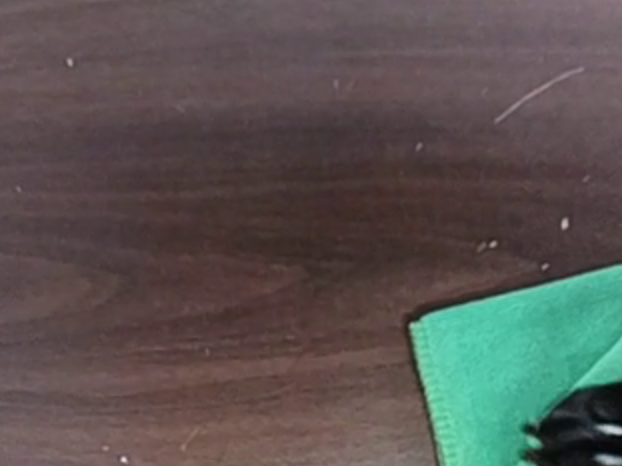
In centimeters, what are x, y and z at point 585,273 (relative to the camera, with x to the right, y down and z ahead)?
(11.3, 1.8, 26.4)

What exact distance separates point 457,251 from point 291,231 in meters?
0.07

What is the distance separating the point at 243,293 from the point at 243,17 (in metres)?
0.12

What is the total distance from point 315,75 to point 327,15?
0.03m

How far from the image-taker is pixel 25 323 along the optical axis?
0.857ft

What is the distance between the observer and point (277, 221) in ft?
0.90

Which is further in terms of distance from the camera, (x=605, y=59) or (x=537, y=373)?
(x=605, y=59)

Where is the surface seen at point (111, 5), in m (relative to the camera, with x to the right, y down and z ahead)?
(-0.095, -0.105, 0.294)

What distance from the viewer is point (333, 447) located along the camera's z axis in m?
0.25

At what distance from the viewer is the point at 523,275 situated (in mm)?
270

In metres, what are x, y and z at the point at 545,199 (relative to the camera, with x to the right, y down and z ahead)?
(0.101, -0.014, 0.278)

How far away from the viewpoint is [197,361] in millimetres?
260

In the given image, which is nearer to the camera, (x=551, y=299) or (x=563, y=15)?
(x=551, y=299)

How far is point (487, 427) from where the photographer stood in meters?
0.25

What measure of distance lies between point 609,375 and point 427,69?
153 millimetres

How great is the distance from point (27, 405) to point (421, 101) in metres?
0.21

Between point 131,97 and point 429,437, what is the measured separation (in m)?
0.19

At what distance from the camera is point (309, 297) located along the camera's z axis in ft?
0.87

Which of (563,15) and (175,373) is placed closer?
(175,373)

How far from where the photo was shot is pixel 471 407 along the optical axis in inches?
9.85

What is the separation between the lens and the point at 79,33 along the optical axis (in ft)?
0.95
